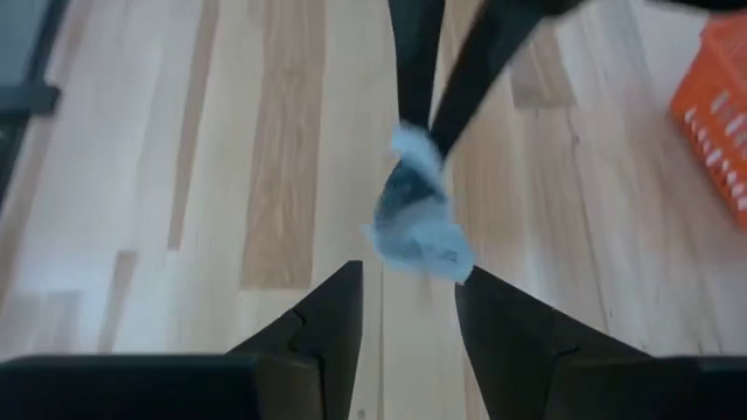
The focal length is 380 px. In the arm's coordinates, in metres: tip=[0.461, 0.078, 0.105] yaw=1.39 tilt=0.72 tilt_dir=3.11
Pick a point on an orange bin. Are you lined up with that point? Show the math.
Orange bin: pixel (709, 100)
Where the gripper would land if lowered vertically: (419, 312)
Error right in the image: about 0.157 m
Error up in the image: about 0.104 m
Image right, in the arm's axes = (cos(yaw), sin(yaw)) = (cos(1.39), sin(1.39)) = (0.180, 0.984)
Image up, in the arm's axes = (-sin(yaw), cos(yaw)) = (-0.984, 0.180)
Move = error right * image right + error up * image up = 0.157 * (0.180, 0.984) + 0.104 * (-0.984, 0.180) = (-0.074, 0.173) m
Target = tip + move = (0.461, 0.078) + (-0.074, 0.173) = (0.387, 0.251) m
Distance to move = sqrt((-0.074)^2 + 0.173^2) = 0.188 m
Lined up (within 0.02 m)? 0.188 >= 0.02, so no
